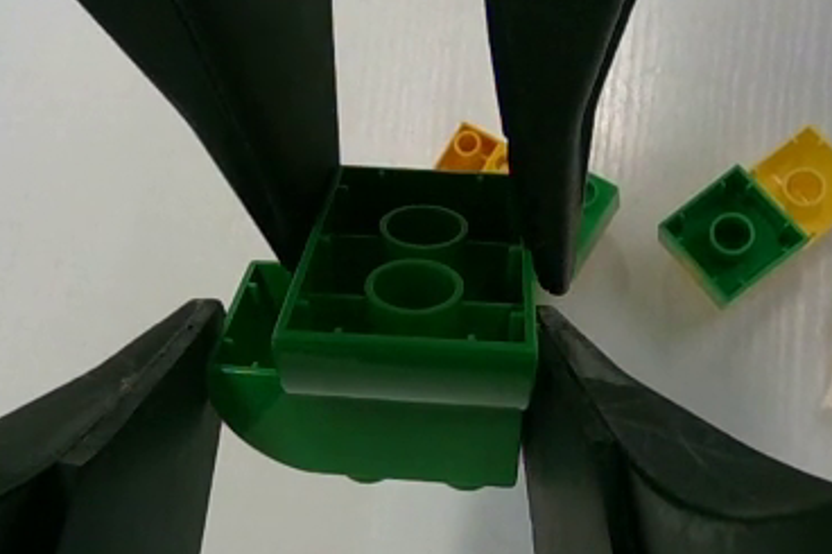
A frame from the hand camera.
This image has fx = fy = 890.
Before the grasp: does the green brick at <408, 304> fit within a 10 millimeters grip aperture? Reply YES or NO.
NO
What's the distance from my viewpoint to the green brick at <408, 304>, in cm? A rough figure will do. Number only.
12
